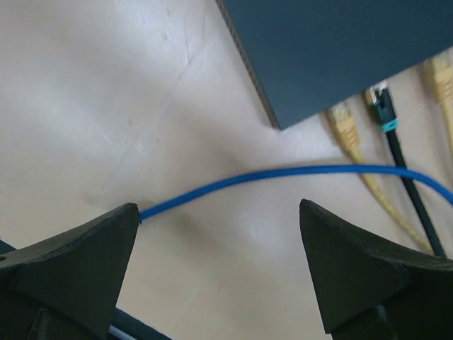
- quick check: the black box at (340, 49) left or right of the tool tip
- right
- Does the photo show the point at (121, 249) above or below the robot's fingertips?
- below
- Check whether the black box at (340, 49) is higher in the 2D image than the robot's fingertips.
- yes
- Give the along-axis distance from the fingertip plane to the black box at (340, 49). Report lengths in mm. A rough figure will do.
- 88 mm
